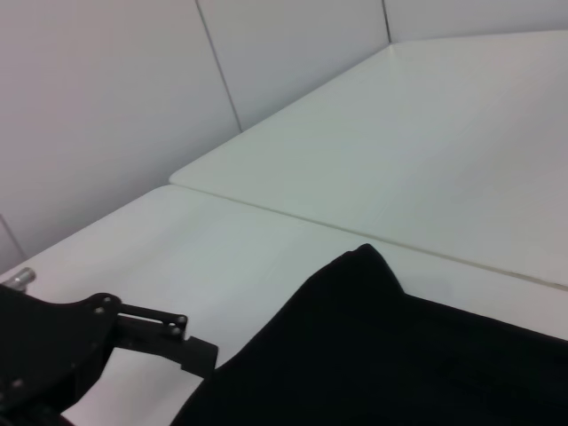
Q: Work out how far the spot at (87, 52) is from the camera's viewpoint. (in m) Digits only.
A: 0.78
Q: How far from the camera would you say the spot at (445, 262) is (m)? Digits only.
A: 0.45
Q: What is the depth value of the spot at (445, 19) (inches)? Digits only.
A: 40
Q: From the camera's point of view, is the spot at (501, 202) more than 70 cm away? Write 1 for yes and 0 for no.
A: 0
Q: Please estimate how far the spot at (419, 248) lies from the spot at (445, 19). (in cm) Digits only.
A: 68
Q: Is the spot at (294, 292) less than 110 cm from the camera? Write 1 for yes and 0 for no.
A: 1
